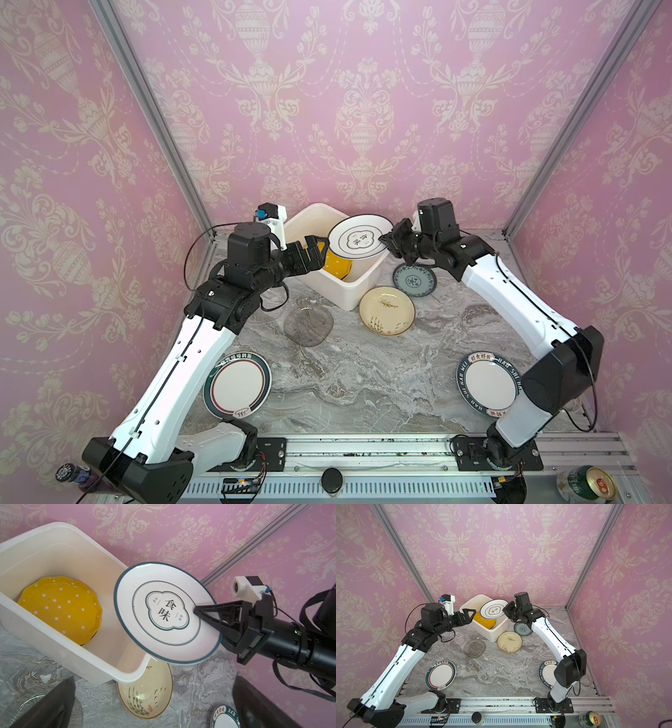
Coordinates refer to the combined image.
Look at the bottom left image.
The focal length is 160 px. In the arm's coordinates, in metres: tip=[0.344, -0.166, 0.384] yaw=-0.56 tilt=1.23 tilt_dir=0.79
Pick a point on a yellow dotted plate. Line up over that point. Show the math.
Yellow dotted plate: pixel (60, 607)
Where the gripper would land: (54, 727)
Offset right in the picture ~ -0.072 m, ignoring height (the point only appears right of the landing spot because of the viewpoint)
Offset up in the picture ~ 0.232 m
Picture right, in the arm's axes = (cos(yaw), sin(yaw)) = (cos(-0.56), sin(-0.56)) = (0.847, -0.531)
Picture up, in the arm's axes = (-sin(yaw), cos(yaw)) = (0.531, 0.847)
Move = offset right * picture right + offset up * picture up = -0.072 * (0.847, -0.531) + 0.232 * (0.531, 0.847) = (0.062, 0.235) m
New position = tip + move = (0.344, -0.166) + (0.062, 0.235) = (0.406, 0.069) m
Length of the move = sqrt(0.062**2 + 0.235**2) = 0.243 m
Lined up already (within 0.02 m)? 0.243 >= 0.02, so no
